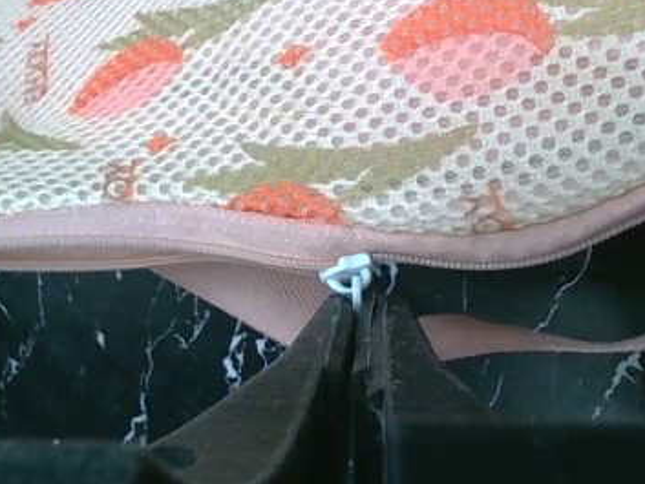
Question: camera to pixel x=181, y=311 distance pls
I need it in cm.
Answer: 30 centimeters

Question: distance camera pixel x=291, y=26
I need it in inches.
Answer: 7 inches

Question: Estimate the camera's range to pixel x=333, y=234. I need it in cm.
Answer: 14 centimeters

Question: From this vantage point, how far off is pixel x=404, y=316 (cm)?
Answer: 13 centimeters

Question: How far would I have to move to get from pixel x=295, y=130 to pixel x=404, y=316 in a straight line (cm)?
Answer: 5 centimeters

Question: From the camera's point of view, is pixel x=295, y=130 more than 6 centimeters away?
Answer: yes

